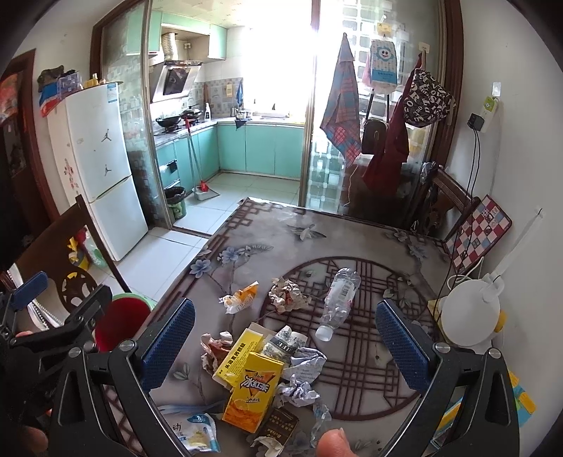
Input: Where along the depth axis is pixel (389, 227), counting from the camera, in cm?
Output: 73.1 centimetres or so.
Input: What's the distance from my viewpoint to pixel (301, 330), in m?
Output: About 0.423 metres from the camera.
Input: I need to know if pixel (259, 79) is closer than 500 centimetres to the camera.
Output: Yes
